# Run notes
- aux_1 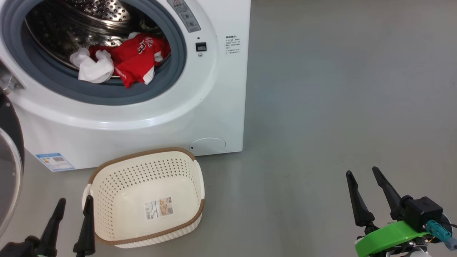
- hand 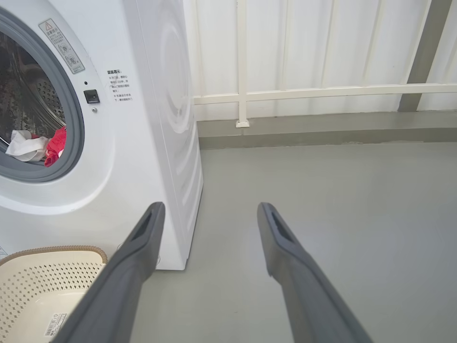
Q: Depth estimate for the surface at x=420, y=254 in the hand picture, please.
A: 23 inches
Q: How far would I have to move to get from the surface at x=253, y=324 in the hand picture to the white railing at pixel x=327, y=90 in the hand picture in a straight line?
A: 38 inches
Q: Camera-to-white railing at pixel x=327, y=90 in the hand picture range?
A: 42 inches
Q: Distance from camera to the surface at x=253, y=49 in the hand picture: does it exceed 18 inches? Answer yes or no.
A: yes
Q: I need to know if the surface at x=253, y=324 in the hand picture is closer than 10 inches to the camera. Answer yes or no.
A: no
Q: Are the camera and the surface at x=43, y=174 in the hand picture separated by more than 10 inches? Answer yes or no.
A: yes
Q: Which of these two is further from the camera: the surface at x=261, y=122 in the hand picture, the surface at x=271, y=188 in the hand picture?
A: the surface at x=261, y=122 in the hand picture
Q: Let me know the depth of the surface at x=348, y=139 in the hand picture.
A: 42 inches
